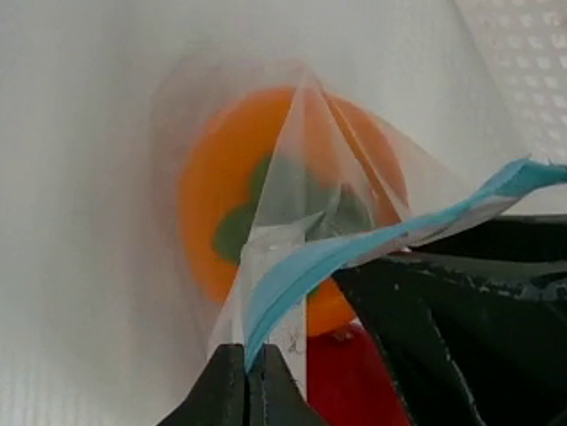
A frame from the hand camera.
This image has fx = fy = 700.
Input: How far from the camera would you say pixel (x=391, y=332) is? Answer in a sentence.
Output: Its depth is about 0.192 meters.
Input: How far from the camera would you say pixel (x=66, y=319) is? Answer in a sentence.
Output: Its depth is about 0.236 meters.
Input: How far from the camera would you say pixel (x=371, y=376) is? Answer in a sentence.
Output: Its depth is about 0.228 meters.
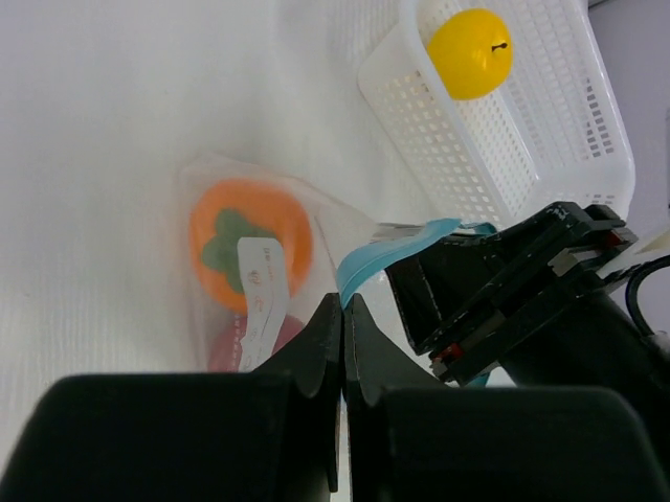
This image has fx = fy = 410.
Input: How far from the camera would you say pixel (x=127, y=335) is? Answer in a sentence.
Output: Its depth is about 0.255 meters.
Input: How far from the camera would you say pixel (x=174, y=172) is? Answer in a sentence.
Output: Its depth is about 0.273 meters.
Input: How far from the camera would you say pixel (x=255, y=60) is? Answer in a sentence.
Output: Its depth is about 0.310 meters.
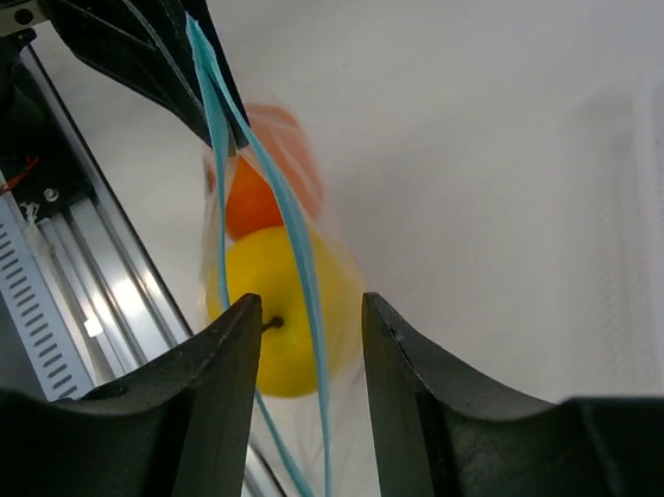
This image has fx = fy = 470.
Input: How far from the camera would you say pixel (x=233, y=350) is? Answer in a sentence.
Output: Its depth is about 0.099 meters.
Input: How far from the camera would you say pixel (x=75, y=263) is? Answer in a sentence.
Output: Its depth is about 0.435 meters.
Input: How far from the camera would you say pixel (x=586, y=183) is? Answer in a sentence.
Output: Its depth is about 0.437 meters.
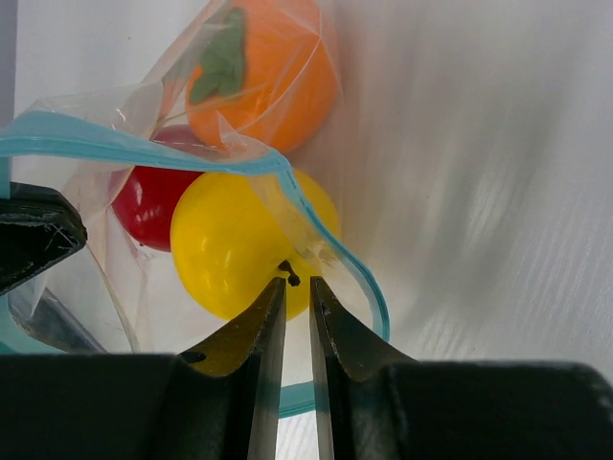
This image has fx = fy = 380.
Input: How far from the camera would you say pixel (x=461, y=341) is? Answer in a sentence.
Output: Its depth is about 0.176 meters.
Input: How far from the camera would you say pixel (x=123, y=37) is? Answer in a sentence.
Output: Its depth is about 0.325 meters.
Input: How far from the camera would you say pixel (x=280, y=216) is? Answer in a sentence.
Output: Its depth is about 0.144 meters.
